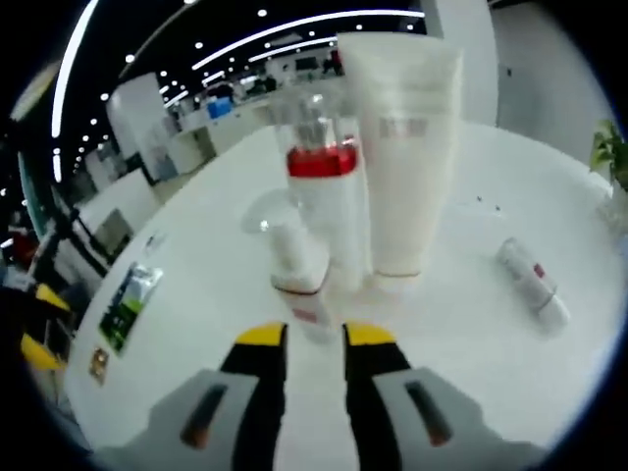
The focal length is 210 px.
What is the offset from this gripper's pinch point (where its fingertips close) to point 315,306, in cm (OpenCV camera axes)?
(-1.1, -1.5, -2.1)

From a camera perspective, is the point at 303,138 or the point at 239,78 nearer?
the point at 303,138

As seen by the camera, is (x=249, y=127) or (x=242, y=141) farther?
(x=249, y=127)

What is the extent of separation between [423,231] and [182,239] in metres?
0.341

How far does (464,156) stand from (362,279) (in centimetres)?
36.9

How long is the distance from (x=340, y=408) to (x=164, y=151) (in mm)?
4314

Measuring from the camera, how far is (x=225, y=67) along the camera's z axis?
11.045 feet

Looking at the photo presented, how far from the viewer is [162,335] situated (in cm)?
16.7

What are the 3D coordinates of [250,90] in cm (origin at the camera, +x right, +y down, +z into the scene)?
(-154.4, -342.1, 390.1)

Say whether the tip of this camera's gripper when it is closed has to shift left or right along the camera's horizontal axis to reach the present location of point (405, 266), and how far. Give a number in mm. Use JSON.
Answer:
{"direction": "right", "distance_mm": 53}

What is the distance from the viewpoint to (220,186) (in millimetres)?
411

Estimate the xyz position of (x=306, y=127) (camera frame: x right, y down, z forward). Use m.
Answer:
(-0.004, -0.051, 0.090)

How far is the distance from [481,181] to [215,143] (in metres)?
2.940

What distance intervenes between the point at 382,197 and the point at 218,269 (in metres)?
0.209

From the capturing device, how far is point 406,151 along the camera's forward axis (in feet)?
0.264

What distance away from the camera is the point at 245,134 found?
89.08 inches

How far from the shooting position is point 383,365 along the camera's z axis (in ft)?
0.224

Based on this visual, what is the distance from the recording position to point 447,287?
0.155m

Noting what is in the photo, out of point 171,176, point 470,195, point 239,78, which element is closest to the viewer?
point 470,195

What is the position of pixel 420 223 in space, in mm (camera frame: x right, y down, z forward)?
(60, -6, 107)

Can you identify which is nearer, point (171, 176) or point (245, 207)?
point (245, 207)

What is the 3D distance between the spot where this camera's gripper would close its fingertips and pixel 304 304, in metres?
0.032

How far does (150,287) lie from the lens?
0.738ft

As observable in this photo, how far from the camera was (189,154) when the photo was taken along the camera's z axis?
2815 mm

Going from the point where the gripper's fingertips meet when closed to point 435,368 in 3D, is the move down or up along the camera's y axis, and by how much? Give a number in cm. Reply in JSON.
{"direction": "down", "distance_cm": 4.6}

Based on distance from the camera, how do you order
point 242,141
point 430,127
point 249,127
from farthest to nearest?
point 249,127 → point 242,141 → point 430,127
